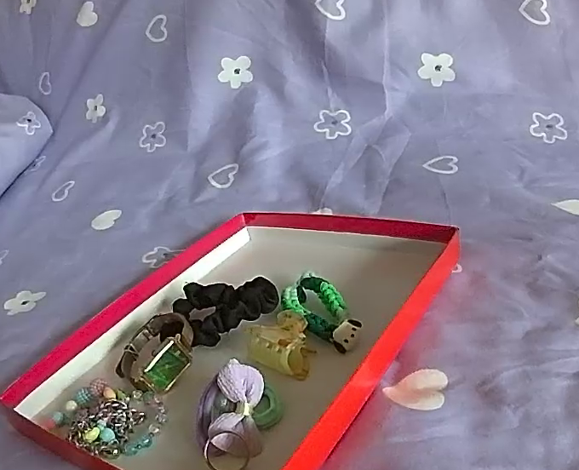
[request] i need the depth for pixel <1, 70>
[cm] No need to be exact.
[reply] 79
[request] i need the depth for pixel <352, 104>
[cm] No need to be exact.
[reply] 61
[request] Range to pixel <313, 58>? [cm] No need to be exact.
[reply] 61
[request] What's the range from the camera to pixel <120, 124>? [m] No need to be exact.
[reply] 0.71
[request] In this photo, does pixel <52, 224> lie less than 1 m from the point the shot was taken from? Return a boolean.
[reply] true
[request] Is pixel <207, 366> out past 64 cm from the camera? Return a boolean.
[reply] false
